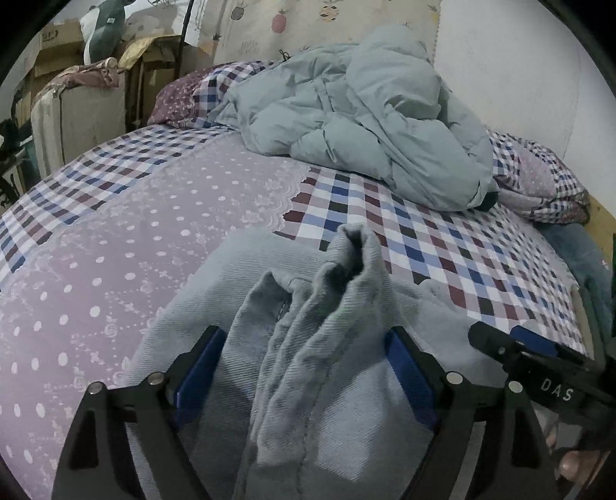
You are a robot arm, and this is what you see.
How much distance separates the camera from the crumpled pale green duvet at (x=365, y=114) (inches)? 14.0 in.
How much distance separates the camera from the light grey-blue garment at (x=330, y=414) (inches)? 3.2 in.
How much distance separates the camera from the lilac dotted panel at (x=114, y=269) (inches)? 5.6 in.
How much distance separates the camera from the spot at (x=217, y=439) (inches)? 3.0 in.
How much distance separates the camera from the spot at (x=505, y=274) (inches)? 10.5 in.
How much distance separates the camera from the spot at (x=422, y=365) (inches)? 3.0 in.
